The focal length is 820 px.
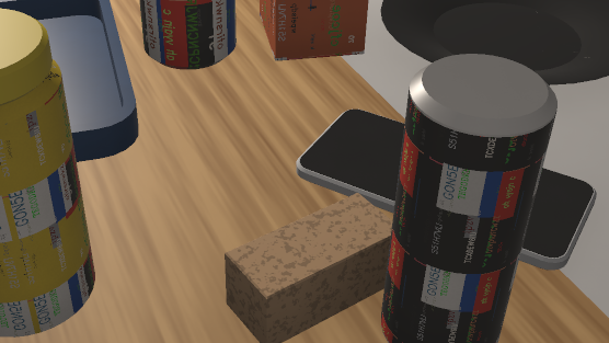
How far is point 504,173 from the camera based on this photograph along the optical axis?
0.972ft

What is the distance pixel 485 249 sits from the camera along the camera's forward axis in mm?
318

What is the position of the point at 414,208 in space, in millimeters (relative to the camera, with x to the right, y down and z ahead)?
(42, 14, 320)

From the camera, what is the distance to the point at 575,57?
58.5 centimetres

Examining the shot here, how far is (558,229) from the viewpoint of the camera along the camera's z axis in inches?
17.04

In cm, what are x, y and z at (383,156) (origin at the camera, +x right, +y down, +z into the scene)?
(4.6, -0.9, 47.9)

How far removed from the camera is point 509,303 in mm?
402

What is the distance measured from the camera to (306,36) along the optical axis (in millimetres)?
570

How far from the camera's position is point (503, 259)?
32.6 centimetres

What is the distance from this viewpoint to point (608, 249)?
1.429ft

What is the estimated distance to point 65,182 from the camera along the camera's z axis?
1.115ft
